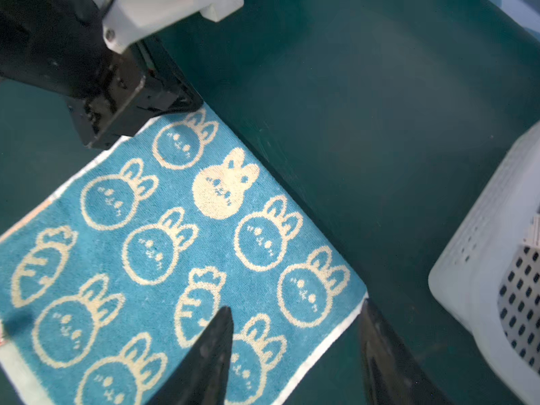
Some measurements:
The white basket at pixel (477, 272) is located 10.4 cm from the end effector's fingertips.
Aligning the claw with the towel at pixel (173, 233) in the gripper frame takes 10.3 cm to the left and 4.3 cm down.
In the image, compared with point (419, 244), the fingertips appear lower.
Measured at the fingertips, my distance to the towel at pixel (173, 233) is 15.8 cm.
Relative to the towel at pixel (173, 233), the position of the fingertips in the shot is lower.
